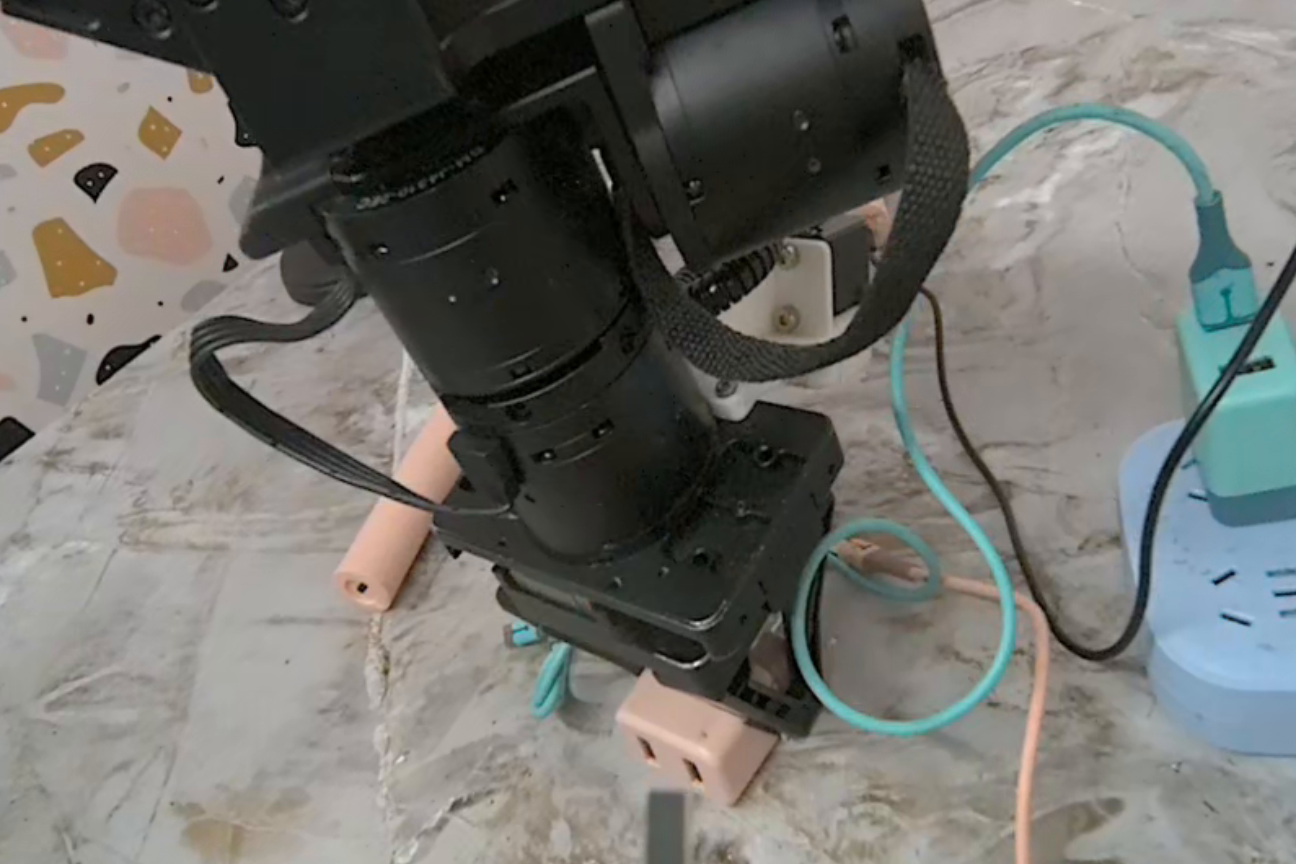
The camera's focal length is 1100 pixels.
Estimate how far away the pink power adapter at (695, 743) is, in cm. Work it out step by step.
True span ≈ 4.6 cm
Edge pixels: (620, 704), (758, 777)
Apparent span = √((758 − 620)² + (777 − 704)²) = 156 px
Depth = focal length × true span ÷ apparent span = 1100 × 4.6 ÷ 156 = 32.4 cm
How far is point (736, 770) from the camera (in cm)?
31.9
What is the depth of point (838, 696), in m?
0.343
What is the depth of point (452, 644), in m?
0.412
